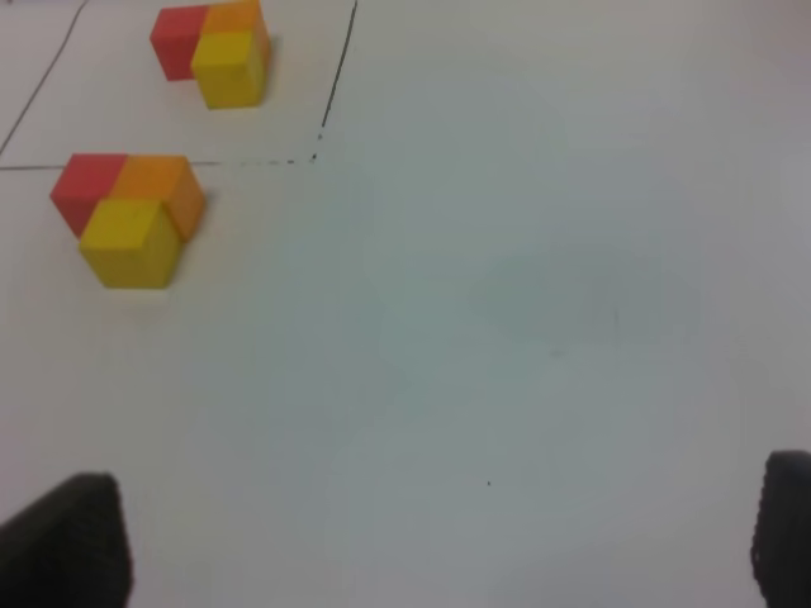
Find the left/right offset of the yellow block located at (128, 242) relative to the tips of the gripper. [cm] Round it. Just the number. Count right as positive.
-16
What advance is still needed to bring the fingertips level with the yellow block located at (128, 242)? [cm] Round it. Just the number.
34
